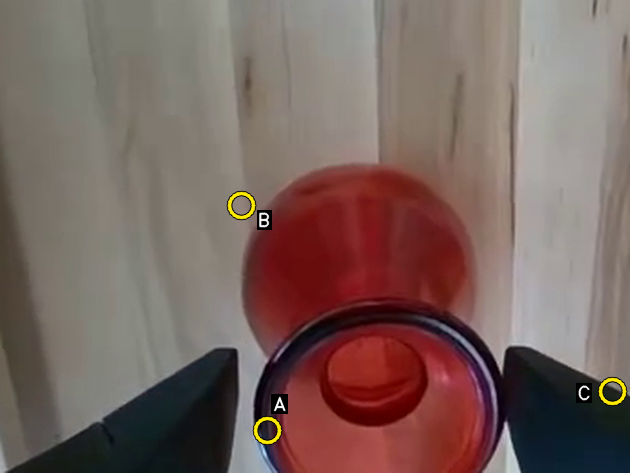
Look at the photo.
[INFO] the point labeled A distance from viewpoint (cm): 9.9
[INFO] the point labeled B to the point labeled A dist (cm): 10.7
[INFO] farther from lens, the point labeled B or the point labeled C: point labeled B
